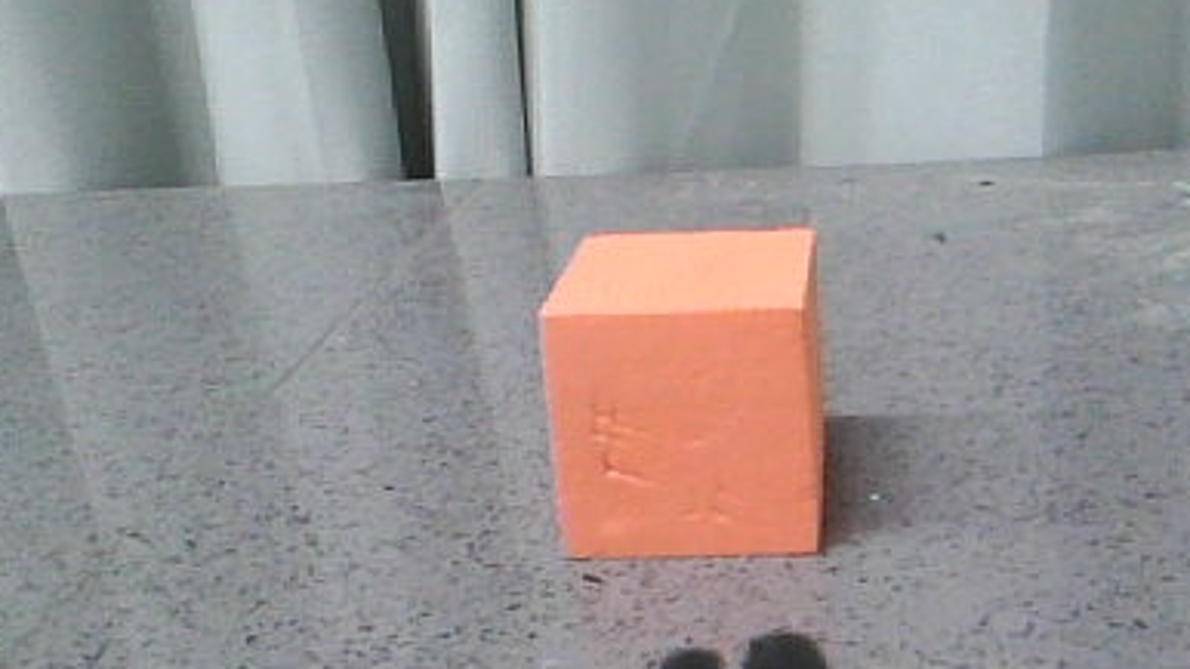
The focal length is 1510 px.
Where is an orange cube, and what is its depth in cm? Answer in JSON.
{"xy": [685, 380], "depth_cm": 33.6}
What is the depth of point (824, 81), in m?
0.673
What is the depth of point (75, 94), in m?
0.712
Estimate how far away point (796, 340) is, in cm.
33.1
